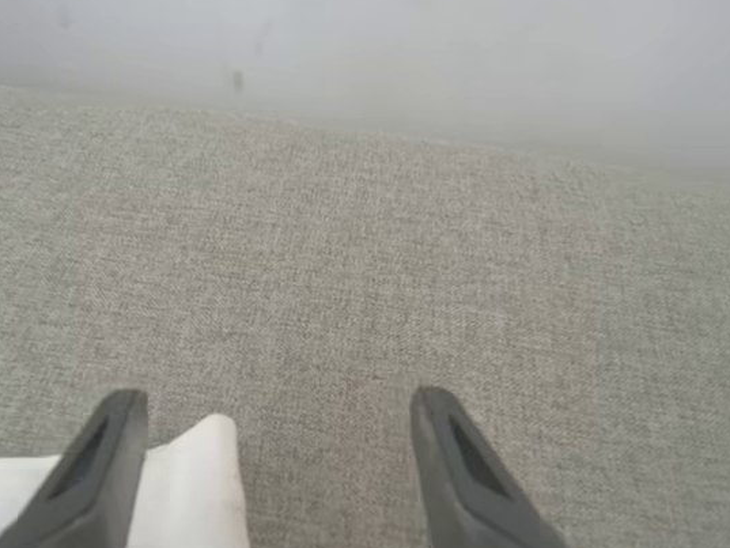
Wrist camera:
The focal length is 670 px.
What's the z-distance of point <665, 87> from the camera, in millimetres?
Approx. 299 millimetres.
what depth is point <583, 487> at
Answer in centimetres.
Approx. 13.3 centimetres.
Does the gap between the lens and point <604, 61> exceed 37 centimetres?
No.
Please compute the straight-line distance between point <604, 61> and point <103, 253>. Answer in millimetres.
Approx. 225 millimetres.
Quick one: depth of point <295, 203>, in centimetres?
Approx. 17.8 centimetres.
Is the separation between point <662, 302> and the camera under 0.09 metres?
No.
